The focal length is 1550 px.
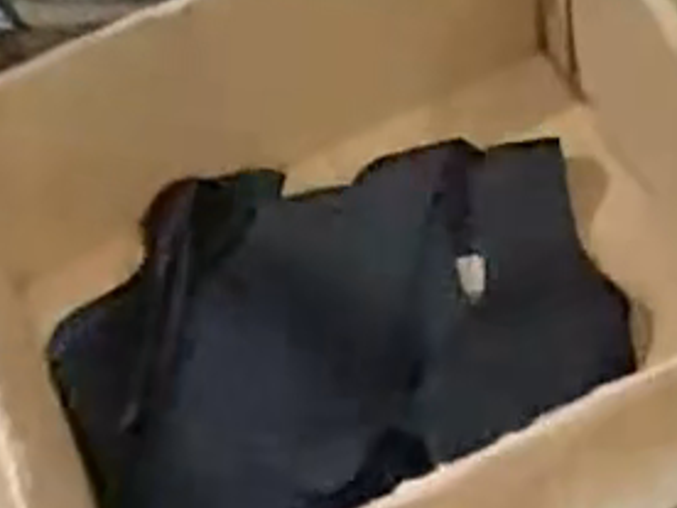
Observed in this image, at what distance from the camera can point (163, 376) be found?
0.723 meters

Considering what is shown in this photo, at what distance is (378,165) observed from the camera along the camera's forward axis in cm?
79.3

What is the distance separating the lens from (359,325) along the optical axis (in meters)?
0.718

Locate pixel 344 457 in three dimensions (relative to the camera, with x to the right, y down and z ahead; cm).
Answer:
(0.3, 8.8, 67.2)

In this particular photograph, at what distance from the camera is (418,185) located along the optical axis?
779mm

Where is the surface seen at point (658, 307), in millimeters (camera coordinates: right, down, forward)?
(153, 26, 733)

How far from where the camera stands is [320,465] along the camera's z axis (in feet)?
2.212

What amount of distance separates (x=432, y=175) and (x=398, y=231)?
40 mm

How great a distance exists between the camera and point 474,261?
75.2 centimetres

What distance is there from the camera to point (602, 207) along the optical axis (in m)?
0.763

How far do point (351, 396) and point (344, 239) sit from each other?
0.096m

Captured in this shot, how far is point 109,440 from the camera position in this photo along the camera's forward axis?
713 millimetres

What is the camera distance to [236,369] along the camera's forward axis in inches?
28.06

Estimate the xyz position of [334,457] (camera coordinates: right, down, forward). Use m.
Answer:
(-0.001, 0.088, 0.673)

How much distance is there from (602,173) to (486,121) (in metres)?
0.068
